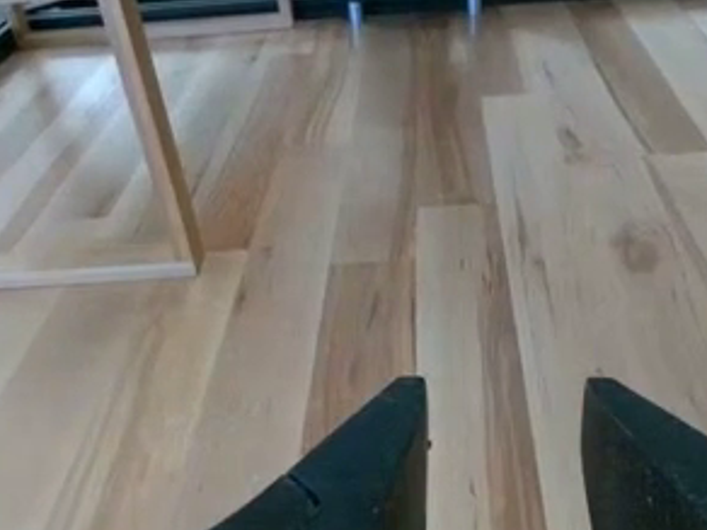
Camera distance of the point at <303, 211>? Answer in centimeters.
45.0 cm.
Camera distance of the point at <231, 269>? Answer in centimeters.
41.0 cm.
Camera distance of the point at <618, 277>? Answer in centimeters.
36.2 cm.
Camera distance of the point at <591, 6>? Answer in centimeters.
68.4 cm.
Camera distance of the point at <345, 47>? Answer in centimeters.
66.9 cm.
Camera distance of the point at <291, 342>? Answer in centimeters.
35.7 cm.
